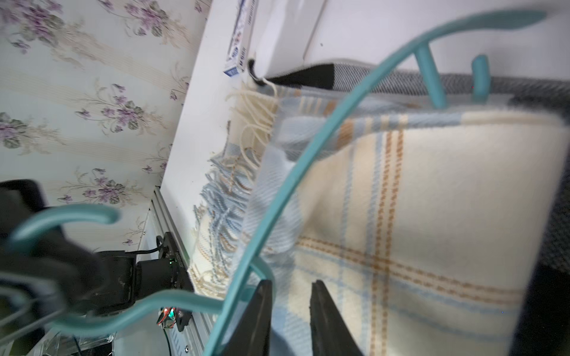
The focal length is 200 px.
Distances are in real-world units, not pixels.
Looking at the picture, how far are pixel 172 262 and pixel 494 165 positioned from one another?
1.529 ft

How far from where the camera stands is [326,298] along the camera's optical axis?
0.255ft

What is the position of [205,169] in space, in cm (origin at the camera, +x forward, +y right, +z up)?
(38.5, -15.8, 1.3)

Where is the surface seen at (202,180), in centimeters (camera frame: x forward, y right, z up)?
(38.6, -16.4, -0.7)

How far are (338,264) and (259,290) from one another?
58 mm

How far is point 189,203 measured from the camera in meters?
0.416

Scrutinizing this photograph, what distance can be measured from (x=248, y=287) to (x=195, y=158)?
1.281 feet

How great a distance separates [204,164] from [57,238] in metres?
0.320

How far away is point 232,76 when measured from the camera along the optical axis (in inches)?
14.35

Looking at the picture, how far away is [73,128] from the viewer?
46.6cm

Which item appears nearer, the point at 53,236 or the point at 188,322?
the point at 53,236

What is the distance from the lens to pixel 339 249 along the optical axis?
0.119 m

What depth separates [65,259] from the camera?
7.8 cm

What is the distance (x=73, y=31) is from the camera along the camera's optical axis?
417mm

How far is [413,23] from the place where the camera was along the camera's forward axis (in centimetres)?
15.4

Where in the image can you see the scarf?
(431, 200)

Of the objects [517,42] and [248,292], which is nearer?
[248,292]

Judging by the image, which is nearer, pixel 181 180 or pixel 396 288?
pixel 396 288
